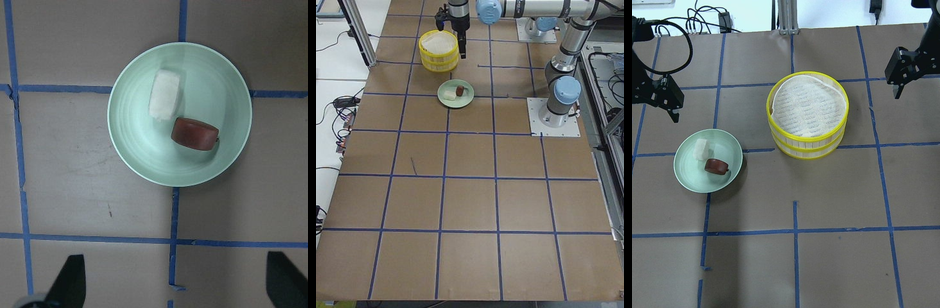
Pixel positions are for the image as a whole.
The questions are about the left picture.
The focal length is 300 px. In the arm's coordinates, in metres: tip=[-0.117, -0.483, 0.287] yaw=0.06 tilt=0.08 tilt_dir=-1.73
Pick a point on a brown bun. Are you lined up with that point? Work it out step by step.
Brown bun: pixel (194, 133)
Going straight down, the gripper lands at: (163, 156)
Offset right in the image ≈ 0.042 m
Offset up in the image ≈ 0.039 m
Image right, in the arm's axes = (cos(yaw), sin(yaw)) = (cos(0.06), sin(0.06)) = (0.998, 0.060)
Image up, in the arm's axes = (-sin(yaw), cos(yaw)) = (-0.060, 0.998)
Move = offset right * image right + offset up * image up = 0.042 * (0.998, 0.060) + 0.039 * (-0.060, 0.998) = (0.040, 0.041) m
Target = tip + move = (-0.117, -0.483) + (0.040, 0.041) = (-0.077, -0.442) m
Length of the move = sqrt(0.040^2 + 0.041^2) = 0.057 m
Lined up (within 0.02 m)? 0.057 >= 0.02, so no
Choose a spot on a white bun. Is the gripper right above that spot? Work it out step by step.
White bun: pixel (167, 94)
Going straight down, the gripper lands at: (163, 156)
Offset right in the image ≈ 0.006 m
Offset up in the image ≈ 0.092 m
Image right, in the arm's axes = (cos(yaw), sin(yaw)) = (cos(0.06), sin(0.06)) = (0.998, 0.060)
Image up, in the arm's axes = (-sin(yaw), cos(yaw)) = (-0.060, 0.998)
Move = offset right * image right + offset up * image up = 0.006 * (0.998, 0.060) + 0.092 * (-0.060, 0.998) = (0.000, 0.092) m
Target = tip + move = (-0.117, -0.483) + (0.000, 0.092) = (-0.117, -0.391) m
Length of the move = sqrt(0.000^2 + 0.092^2) = 0.092 m
Lined up (within 0.02 m)? 0.092 >= 0.02, so no
